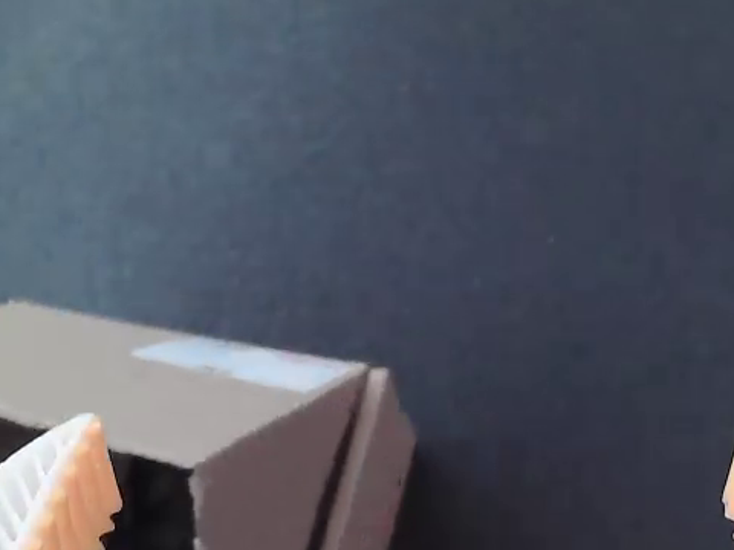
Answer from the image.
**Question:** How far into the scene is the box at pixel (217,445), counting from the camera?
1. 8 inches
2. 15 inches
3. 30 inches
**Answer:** 1

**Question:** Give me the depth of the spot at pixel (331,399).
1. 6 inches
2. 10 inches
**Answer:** 2

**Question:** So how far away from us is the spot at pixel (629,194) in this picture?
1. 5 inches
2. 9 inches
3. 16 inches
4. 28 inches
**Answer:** 3

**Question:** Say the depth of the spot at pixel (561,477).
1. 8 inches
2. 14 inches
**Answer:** 2

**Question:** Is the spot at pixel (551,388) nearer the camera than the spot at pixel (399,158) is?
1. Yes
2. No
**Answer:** 1

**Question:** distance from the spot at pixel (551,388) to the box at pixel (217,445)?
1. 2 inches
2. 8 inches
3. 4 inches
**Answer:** 2

